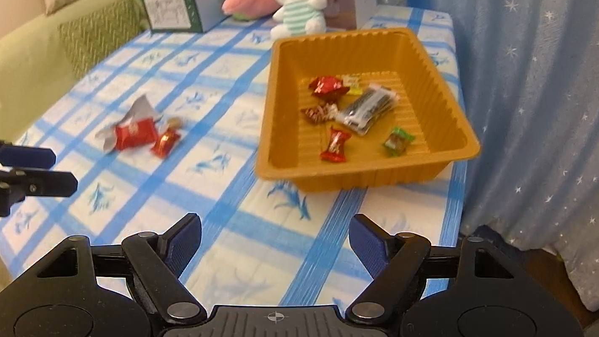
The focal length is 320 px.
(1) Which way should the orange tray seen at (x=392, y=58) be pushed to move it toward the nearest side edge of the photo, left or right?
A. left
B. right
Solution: B
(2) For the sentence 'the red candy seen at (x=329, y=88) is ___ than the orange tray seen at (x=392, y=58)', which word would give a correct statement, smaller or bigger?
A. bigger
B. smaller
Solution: B
